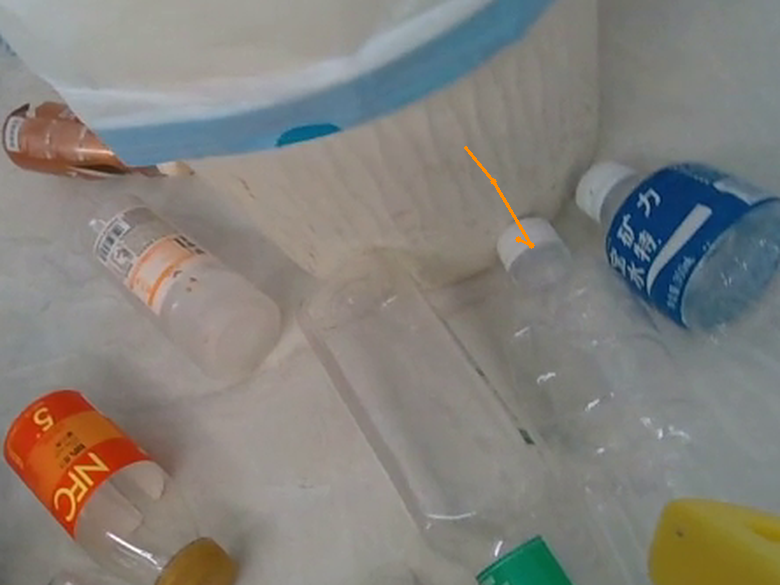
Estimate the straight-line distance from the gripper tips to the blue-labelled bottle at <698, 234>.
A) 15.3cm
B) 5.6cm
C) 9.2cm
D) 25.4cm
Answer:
D)
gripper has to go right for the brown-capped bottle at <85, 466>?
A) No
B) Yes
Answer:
A)
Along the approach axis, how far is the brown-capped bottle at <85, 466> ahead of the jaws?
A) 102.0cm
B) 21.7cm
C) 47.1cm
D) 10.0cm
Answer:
B)
